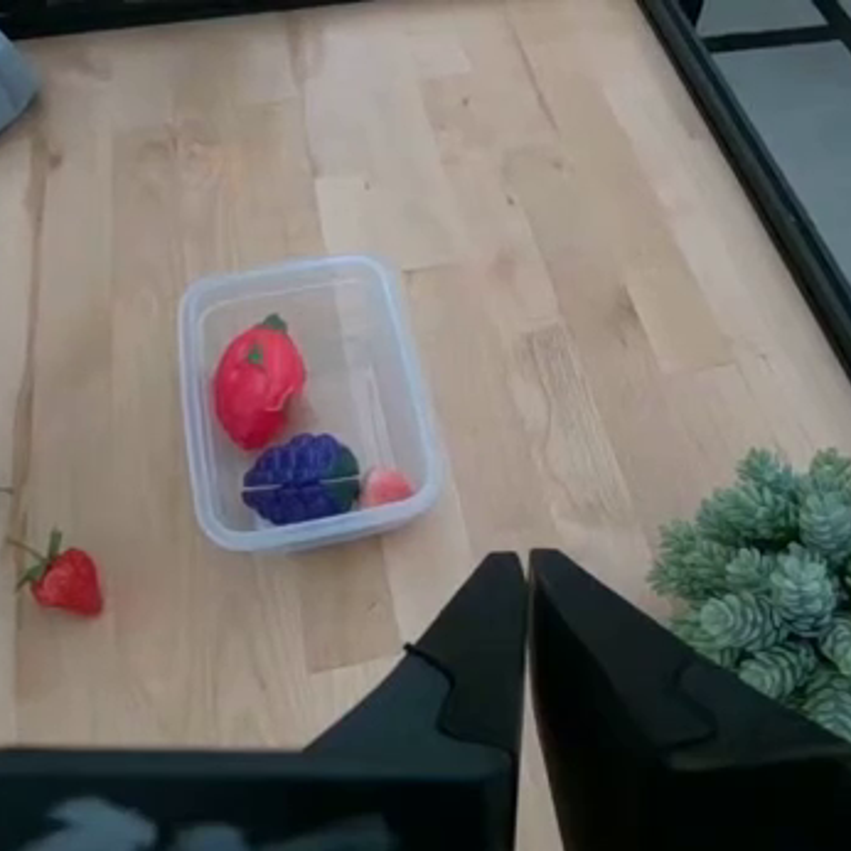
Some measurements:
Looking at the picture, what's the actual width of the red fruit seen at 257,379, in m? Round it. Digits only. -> 0.05
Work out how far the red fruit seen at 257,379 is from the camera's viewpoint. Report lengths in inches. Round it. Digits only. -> 17
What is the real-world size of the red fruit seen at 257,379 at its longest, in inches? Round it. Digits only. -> 3
